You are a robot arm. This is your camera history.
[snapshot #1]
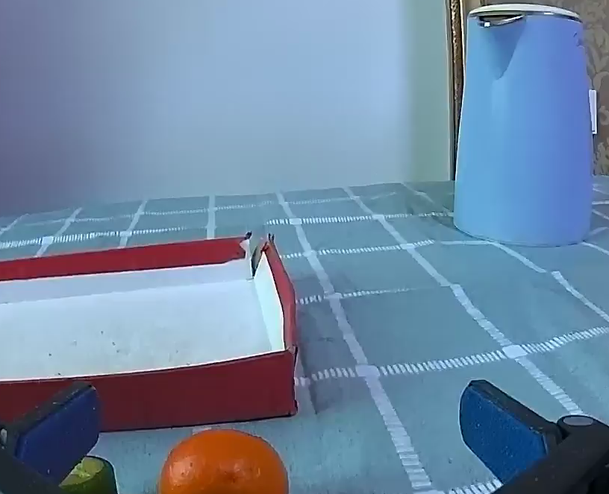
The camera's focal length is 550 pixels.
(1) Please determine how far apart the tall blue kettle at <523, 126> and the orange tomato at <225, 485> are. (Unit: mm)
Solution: Around 436 mm.
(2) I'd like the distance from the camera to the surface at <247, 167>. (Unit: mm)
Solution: Around 1231 mm.
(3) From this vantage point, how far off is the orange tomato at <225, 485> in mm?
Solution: Around 171 mm.
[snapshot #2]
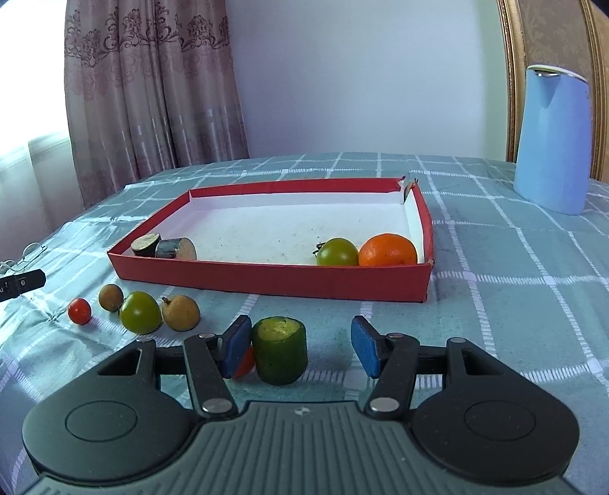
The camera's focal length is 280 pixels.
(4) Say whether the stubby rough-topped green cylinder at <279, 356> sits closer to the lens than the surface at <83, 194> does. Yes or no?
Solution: Yes.
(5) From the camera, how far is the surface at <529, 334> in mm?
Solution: Around 148 mm.
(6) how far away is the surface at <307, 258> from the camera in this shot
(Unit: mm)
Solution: Around 270 mm.
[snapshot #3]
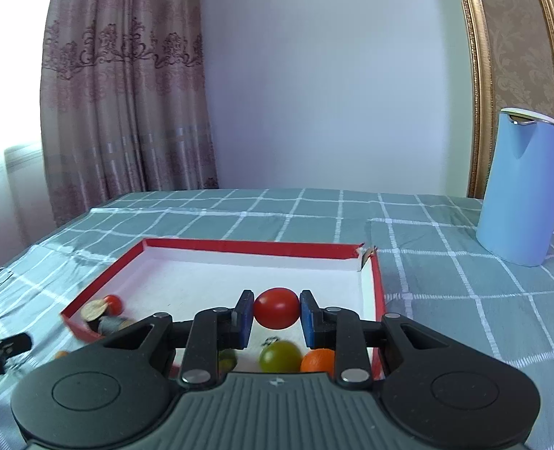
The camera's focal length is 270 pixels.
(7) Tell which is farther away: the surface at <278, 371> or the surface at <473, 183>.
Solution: The surface at <473, 183>.
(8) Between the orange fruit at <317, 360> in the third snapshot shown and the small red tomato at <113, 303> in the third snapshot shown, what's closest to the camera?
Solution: The orange fruit.
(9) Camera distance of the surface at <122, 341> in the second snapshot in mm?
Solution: Around 192 mm.
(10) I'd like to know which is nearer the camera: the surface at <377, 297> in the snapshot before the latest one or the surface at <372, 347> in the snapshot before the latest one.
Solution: The surface at <372, 347> in the snapshot before the latest one.
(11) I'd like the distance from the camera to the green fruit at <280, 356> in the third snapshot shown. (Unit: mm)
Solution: Around 184 mm.
